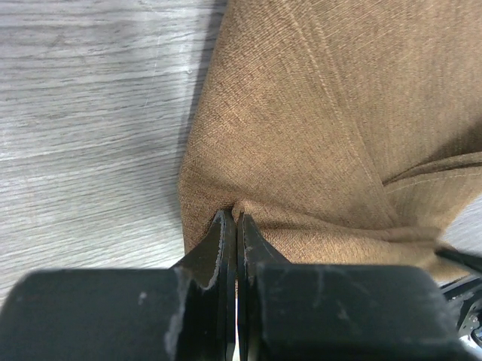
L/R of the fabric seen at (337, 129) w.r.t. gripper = Right
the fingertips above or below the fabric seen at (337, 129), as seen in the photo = Below
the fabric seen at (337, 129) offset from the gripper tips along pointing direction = 2.0 inches
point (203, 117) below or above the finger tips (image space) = Above
